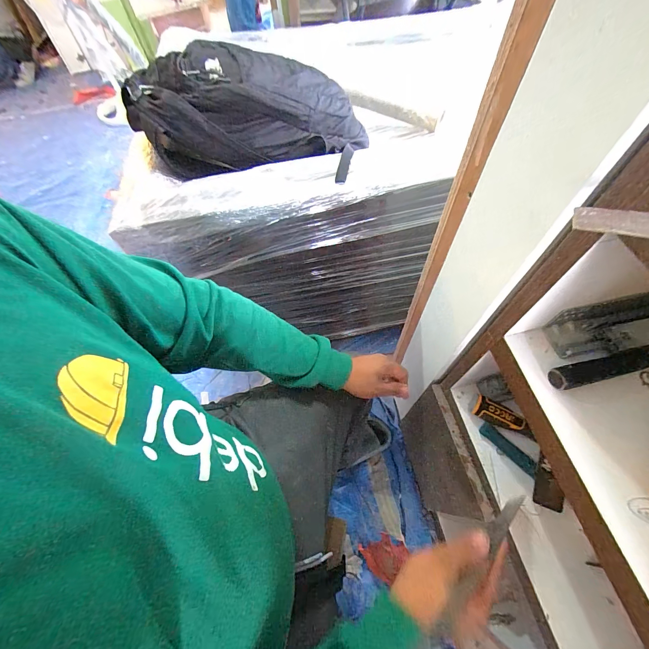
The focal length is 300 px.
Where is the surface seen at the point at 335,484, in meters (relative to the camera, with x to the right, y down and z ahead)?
(0.036, 0.499, 0.943)

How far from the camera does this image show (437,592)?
28.8cm

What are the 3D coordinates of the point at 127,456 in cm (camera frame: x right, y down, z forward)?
(-13.4, 9.0, 20.7)

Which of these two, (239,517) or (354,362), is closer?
(239,517)

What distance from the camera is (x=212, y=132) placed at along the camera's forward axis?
0.557 metres

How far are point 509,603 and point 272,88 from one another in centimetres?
120.1

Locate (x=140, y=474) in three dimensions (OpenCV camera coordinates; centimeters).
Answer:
(-12.7, 10.4, 20.9)

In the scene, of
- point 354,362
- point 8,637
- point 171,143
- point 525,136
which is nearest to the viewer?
point 8,637

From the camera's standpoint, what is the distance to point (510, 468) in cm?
49.1

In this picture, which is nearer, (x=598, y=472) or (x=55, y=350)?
(x=55, y=350)

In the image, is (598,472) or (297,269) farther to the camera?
(297,269)

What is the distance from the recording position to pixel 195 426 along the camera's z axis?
11.23 inches

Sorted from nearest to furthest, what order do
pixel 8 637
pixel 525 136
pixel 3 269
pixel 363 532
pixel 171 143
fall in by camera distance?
pixel 8 637
pixel 3 269
pixel 525 136
pixel 171 143
pixel 363 532

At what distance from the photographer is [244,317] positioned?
0.423m

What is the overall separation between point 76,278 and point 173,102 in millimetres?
472

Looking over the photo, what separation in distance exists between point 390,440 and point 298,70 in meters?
1.000

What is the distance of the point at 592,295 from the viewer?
12.86 inches

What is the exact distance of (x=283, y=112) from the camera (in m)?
0.574

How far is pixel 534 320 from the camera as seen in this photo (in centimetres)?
35.6

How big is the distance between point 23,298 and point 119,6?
259.2 cm

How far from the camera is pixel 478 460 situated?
51.4 centimetres

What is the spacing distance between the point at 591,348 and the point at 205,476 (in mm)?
436

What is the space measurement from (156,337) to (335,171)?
401 mm
